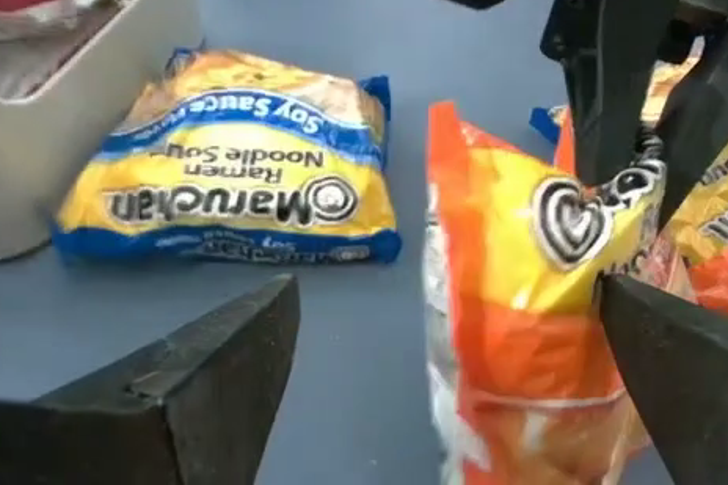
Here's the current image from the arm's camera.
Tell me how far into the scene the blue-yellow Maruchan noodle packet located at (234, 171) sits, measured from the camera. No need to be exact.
Roughly 20 centimeters from the viewpoint.
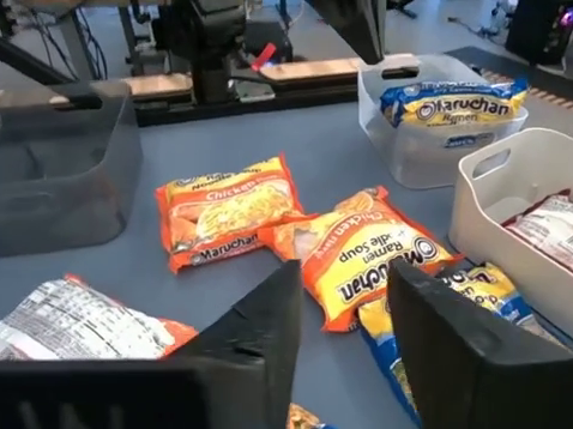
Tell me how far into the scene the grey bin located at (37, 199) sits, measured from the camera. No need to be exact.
Roughly 32 centimeters from the viewpoint.
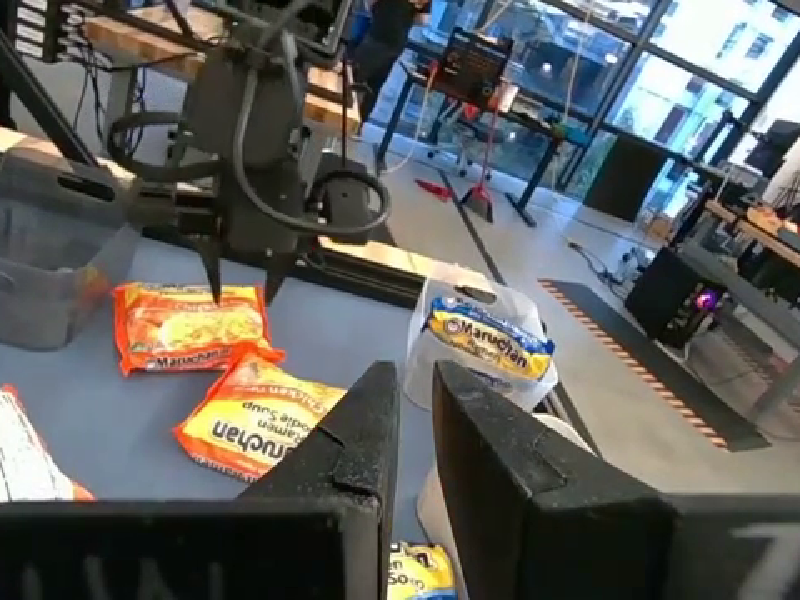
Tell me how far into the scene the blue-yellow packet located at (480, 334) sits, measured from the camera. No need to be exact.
Roughly 51 centimeters from the viewpoint.
